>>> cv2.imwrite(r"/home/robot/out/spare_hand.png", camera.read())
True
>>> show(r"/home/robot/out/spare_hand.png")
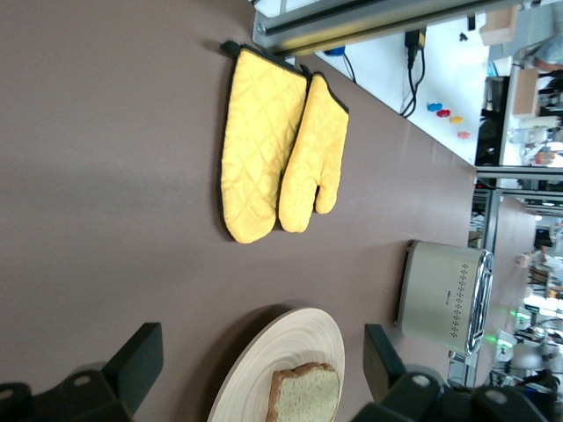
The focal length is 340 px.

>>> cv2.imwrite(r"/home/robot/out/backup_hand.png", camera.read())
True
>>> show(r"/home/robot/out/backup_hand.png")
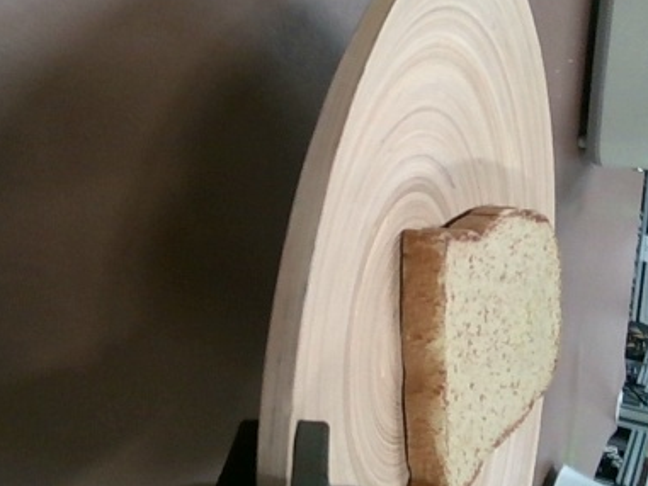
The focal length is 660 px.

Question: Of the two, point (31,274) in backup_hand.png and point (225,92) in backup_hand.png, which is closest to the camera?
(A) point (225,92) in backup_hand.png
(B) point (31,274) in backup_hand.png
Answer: (B) point (31,274) in backup_hand.png

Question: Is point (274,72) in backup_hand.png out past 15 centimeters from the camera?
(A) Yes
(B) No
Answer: (A) Yes

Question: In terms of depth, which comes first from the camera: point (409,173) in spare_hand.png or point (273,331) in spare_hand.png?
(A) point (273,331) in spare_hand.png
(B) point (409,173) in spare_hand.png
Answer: (A) point (273,331) in spare_hand.png

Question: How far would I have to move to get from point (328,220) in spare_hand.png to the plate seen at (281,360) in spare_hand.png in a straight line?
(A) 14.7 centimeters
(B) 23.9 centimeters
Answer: (B) 23.9 centimeters

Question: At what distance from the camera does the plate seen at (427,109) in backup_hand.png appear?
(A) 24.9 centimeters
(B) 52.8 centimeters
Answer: (A) 24.9 centimeters

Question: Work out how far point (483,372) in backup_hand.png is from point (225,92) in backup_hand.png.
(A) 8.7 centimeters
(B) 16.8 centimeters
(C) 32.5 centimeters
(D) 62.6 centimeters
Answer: (B) 16.8 centimeters

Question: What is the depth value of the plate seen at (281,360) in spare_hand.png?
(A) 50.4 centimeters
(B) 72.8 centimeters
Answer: (A) 50.4 centimeters

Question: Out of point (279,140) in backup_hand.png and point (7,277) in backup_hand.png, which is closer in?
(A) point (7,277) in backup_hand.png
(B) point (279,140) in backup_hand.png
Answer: (A) point (7,277) in backup_hand.png

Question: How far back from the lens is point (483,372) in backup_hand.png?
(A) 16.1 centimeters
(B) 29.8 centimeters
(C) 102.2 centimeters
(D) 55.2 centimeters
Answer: (B) 29.8 centimeters

